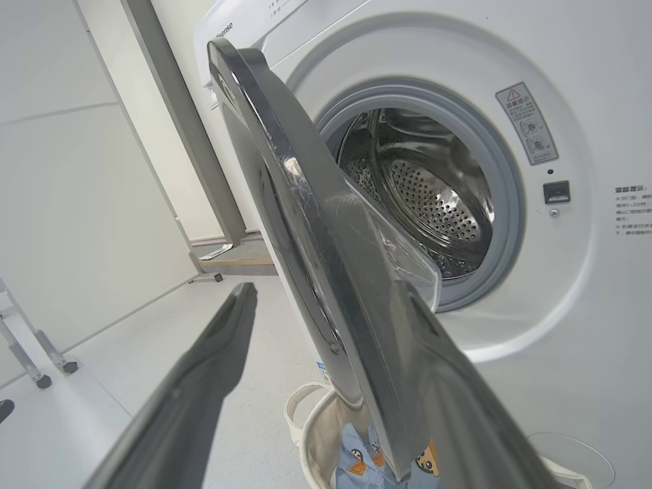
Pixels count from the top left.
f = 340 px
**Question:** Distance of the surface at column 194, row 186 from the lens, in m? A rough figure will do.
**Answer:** Around 2.3m

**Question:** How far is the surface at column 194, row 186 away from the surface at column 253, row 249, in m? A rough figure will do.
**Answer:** Around 0.6m

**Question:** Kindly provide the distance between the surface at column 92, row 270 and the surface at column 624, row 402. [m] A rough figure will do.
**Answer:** Around 2.1m

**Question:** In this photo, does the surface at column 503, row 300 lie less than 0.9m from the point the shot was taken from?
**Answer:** Yes

